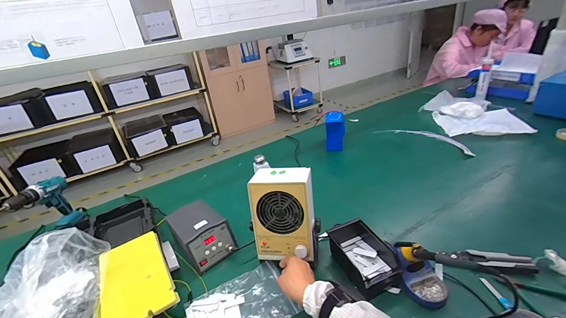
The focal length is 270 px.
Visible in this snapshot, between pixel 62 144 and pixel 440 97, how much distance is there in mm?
2804

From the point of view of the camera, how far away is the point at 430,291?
1.909ft

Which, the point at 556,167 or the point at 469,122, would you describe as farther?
the point at 469,122

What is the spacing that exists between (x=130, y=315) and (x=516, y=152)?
53.84 inches

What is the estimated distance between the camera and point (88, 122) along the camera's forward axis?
7.692 feet

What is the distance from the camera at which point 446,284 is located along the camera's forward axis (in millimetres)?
604

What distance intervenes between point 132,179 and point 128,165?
14.8 centimetres

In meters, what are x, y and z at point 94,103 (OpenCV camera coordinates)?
(-1.578, -0.465, 2.275)

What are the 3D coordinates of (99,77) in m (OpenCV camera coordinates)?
(-1.548, -0.692, 2.294)

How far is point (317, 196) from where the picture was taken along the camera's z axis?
0.96m

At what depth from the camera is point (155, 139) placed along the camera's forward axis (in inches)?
99.85

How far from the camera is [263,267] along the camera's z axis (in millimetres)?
701

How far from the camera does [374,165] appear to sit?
109.1 centimetres

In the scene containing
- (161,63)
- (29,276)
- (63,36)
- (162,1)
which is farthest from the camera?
(161,63)

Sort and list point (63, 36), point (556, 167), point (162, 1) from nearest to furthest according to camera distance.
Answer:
1. point (63, 36)
2. point (162, 1)
3. point (556, 167)

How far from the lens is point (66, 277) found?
2.006 ft

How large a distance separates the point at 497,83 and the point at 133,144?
275.9cm

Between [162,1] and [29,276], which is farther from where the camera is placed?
[29,276]

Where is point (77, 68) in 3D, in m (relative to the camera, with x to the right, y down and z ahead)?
(-1.670, -0.734, 2.204)

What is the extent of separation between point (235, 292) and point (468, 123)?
1.22 m

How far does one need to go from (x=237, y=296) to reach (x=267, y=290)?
0.238 feet

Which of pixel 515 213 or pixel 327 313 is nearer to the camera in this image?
pixel 327 313

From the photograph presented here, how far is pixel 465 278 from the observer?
0.61 m
